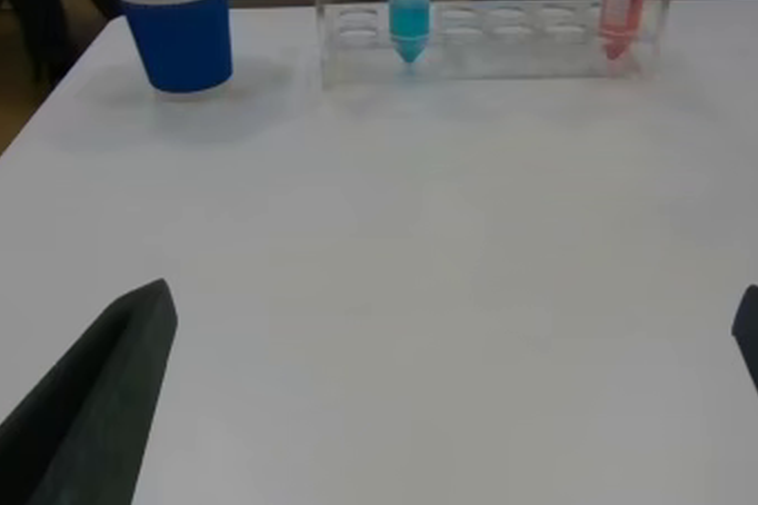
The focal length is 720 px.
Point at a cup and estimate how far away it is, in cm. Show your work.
Pixel: (192, 61)
Edges: (128, 17), (228, 12)
Apparent size = √((228 − 128)² + (17 − 12)²) = 100 px
Actual size ≈ 6.3 cm
Distance = focal length × actual size ÷ apparent size = 720 × 6.3 ÷ 100 = 45.4 cm
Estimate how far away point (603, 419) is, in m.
0.29
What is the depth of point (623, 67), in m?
0.51
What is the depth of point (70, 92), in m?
0.51
